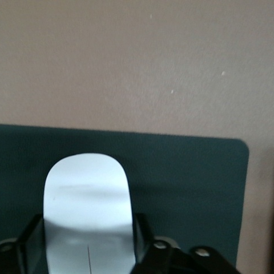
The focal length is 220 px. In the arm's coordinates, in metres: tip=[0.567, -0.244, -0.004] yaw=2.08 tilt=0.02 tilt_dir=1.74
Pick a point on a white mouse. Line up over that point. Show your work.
White mouse: at (87, 199)
Going straight down, the gripper lands at: (90, 223)
Offset right in the picture ≈ 0.000 m
Offset up in the picture ≈ 0.024 m
Picture right, in the arm's axes = (cos(yaw), sin(yaw)) = (cos(2.08), sin(2.08)) = (-0.487, 0.873)
Picture up, in the arm's axes = (-sin(yaw), cos(yaw)) = (-0.873, -0.487)
Move = offset right × picture right + offset up × picture up = 0.000 × (-0.487, 0.873) + 0.024 × (-0.873, -0.487) = (-0.021, -0.012) m
Goal = tip + move = (0.567, -0.244) + (-0.021, -0.012) = (0.546, -0.256) m
Distance to move = √((-0.021)² + (-0.012)²) = 0.024 m
Lined up already (within 0.02 m)? 0.024 ≥ 0.02, so no
